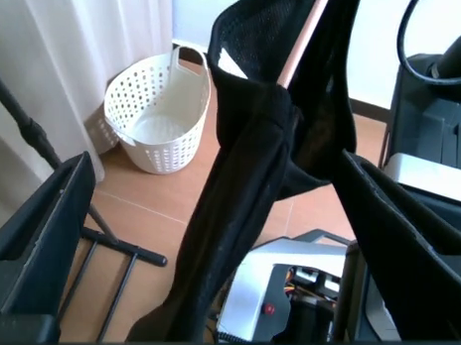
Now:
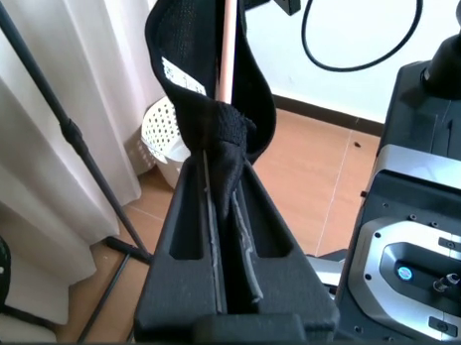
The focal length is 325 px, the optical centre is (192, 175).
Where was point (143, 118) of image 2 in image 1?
[105, 94]
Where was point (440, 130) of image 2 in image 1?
[447, 136]
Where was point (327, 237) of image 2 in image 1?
[295, 212]
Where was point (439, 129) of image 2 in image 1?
[446, 135]
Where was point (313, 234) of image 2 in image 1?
[282, 210]
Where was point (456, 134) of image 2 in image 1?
out of view
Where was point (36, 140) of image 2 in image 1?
out of view
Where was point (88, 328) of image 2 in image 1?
[58, 322]
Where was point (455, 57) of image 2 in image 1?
out of view
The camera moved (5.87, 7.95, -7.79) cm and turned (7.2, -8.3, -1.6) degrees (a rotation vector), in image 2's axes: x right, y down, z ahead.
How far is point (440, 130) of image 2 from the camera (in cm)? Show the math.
Same point in image 1: (447, 136)
Lens distortion: small
Without the rotation = (447, 136) rotated by (-7.2, 8.3, 1.6) degrees = (532, 183)
Parallax in x = 532 - 440 = 92 px
Pixels from centre = 532 - 192 = 340 px
Depth = (focal length × move right - pixels from centre × move ahead) / parallax = (325 × 5.87 - 340 × (-7.79)) / 92 = (1907.75 - (-2648.6)) / 92 = 4556.35 / 92 = 49.5 cm
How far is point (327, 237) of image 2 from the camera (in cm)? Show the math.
Same point in image 1: (295, 212)
Lens distortion: small
Without the rotation = (295, 212) rotated by (-7.2, 8.3, 1.6) degrees = (351, 262)
Parallax in y = 262 - 237 = 25 px
Pixels from centre = 262 - 175 = 87 px
Depth = (focal length × move down - pixels from centre × move ahead) / parallax = (325 × 7.95 - 87 × (-7.79)) / 25 = (2583.75 - (-677.73)) / 25 = 3261.48 / 25 = 130.5 cm
